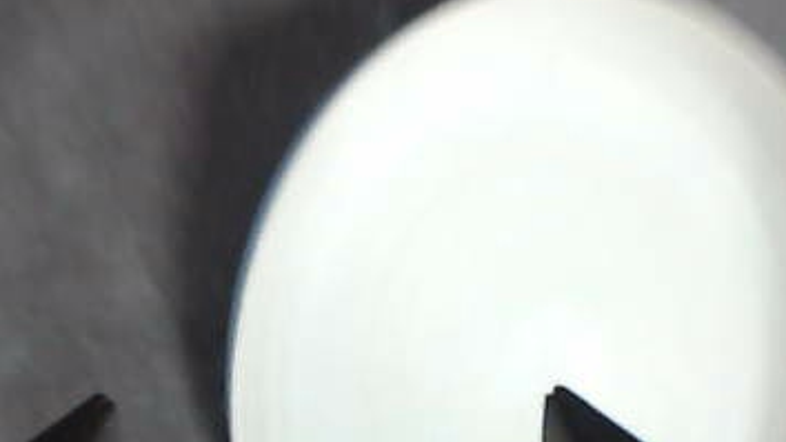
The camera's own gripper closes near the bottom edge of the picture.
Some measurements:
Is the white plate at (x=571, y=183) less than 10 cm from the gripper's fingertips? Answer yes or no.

no

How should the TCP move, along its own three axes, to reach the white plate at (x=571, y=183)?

6.8 cm to the right; 3.2 cm down; 16.8 cm forward

